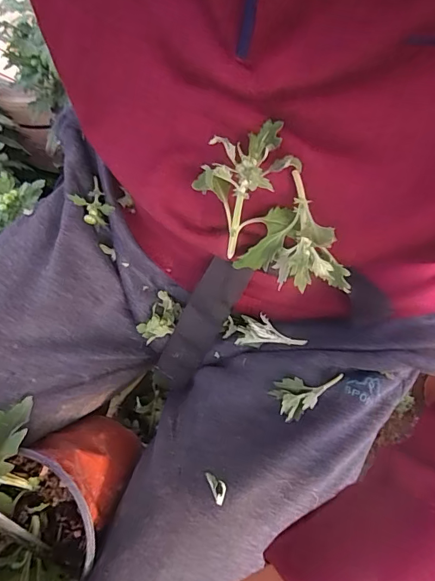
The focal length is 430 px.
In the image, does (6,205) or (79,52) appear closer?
(79,52)

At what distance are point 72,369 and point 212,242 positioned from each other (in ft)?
0.512

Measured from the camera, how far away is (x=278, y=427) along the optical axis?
0.958 ft

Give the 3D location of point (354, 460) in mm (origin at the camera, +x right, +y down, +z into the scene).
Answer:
(99, 123, 308)

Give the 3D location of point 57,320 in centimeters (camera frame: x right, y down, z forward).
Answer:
(-11.9, 2.2, 32.2)

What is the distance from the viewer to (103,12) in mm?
254

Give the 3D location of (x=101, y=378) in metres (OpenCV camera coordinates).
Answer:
(-0.098, 0.074, 0.361)

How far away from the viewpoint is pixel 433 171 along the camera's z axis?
205 mm

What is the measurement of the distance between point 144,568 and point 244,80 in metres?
0.284

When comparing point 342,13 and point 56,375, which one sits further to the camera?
point 56,375

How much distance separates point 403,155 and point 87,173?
0.823ft

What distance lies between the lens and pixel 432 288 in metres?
0.331

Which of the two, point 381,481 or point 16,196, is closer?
point 381,481

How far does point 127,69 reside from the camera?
276 mm

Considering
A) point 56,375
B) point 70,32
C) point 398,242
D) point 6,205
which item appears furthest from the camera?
point 6,205

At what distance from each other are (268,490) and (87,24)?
0.307 m

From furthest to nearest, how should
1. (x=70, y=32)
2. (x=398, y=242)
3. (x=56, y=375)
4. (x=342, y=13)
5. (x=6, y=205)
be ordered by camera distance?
(x=6, y=205)
(x=56, y=375)
(x=70, y=32)
(x=398, y=242)
(x=342, y=13)

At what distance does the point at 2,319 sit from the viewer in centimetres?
30.4

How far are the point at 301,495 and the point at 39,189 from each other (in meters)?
0.433

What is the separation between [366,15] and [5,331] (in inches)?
11.10

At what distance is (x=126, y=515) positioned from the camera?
0.939 ft

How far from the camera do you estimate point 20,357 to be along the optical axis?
0.302m

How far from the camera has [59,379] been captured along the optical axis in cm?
33.1
